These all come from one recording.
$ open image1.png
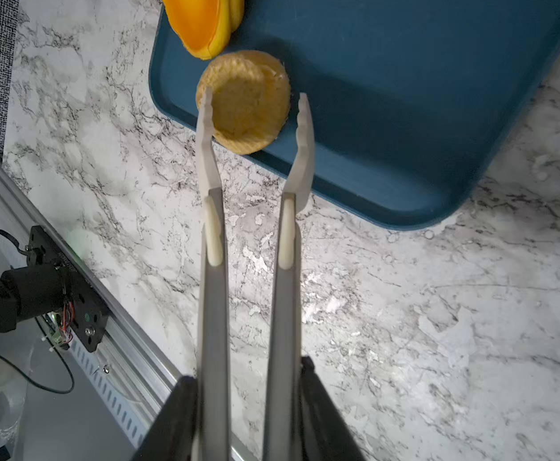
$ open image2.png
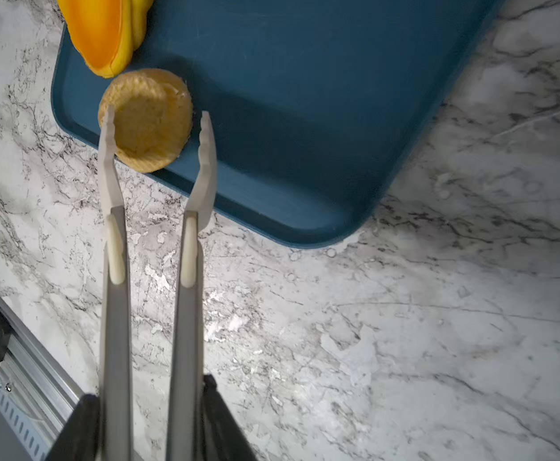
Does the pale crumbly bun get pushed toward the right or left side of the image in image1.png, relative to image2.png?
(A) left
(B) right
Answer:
B
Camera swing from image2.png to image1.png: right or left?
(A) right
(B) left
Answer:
B
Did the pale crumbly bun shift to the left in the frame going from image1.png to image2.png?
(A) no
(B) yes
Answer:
B
